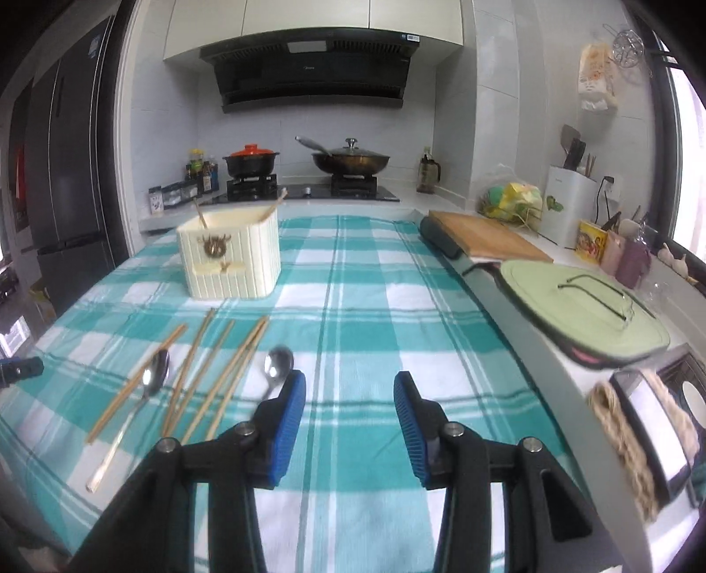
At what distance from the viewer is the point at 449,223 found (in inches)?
22.92

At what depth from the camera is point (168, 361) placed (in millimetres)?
262

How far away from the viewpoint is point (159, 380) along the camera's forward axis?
0.797 ft

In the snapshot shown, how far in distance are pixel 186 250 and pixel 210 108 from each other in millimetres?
1247

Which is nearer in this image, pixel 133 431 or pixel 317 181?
pixel 133 431

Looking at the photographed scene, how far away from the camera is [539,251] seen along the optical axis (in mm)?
480

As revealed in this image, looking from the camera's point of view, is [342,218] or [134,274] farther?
[342,218]

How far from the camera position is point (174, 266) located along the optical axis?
0.53 m

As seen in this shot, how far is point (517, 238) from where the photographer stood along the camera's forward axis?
54.0 cm

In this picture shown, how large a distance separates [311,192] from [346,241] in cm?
41.4

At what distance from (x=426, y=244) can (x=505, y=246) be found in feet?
0.81

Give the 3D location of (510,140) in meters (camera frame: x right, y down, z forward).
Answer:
(0.598, -0.608, 0.734)

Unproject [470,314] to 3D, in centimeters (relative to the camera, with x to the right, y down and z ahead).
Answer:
(19.4, 1.6, 40.1)

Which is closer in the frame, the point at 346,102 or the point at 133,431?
the point at 133,431

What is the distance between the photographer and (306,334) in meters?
0.35

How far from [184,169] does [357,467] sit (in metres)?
1.42

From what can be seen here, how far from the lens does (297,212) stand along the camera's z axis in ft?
2.66

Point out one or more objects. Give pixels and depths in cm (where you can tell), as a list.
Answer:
- large spoon (150, 384): 24.1 cm
- green lid (583, 304)
- small spoon (276, 368): 29.5 cm
- scale (649, 410)
- cutting board (486, 232): 55.5 cm
